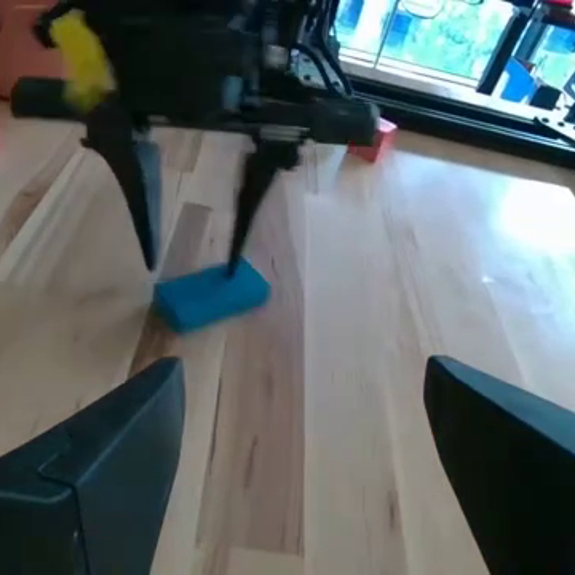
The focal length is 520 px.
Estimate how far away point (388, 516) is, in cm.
22.7
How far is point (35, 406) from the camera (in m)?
0.228
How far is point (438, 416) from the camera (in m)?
0.098
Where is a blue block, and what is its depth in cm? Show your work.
Position in the image: (205, 296)
Edge pixels: (159, 311), (263, 279)
Apparent span = √((263 − 159)² + (311 − 279)²) = 109 px
Real span ≈ 6.4 cm
Distance from the camera = focal length × real span / apparent span = 520 × 6.4 / 109 = 30.5 cm
